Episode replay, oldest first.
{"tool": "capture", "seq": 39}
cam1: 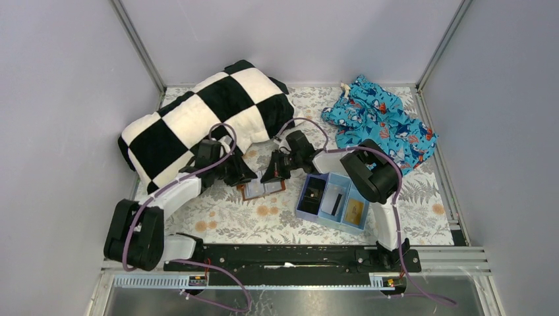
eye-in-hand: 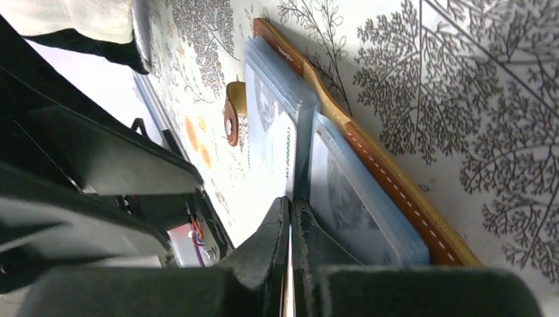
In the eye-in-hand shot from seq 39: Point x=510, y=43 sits 0.08 m from the camera.
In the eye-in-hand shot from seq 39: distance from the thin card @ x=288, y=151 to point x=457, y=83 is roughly 0.06 m
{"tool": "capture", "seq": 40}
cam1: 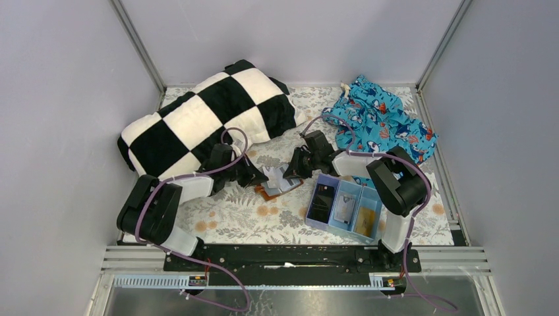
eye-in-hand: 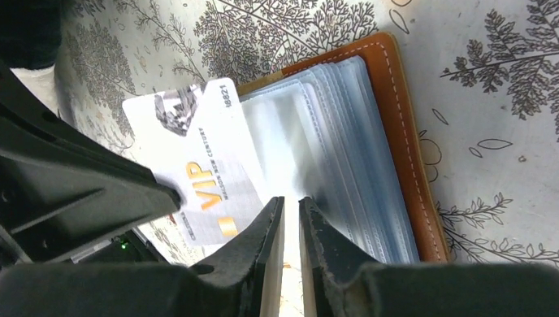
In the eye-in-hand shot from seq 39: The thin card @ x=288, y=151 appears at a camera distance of 0.14 m.
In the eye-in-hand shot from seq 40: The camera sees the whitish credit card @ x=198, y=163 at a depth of 0.17 m.
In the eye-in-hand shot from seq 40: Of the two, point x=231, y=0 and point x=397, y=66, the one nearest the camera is point x=397, y=66.
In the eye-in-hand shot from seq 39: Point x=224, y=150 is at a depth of 0.29 m.
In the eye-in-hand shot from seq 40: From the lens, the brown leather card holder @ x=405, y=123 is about 0.11 m away.
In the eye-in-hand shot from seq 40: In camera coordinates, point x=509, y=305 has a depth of 0.03 m.
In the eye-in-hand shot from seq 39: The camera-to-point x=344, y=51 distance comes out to 0.13 m.
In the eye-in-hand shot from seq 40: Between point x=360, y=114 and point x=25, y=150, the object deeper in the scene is point x=25, y=150.
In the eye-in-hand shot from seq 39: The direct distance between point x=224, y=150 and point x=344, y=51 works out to 0.18 m.
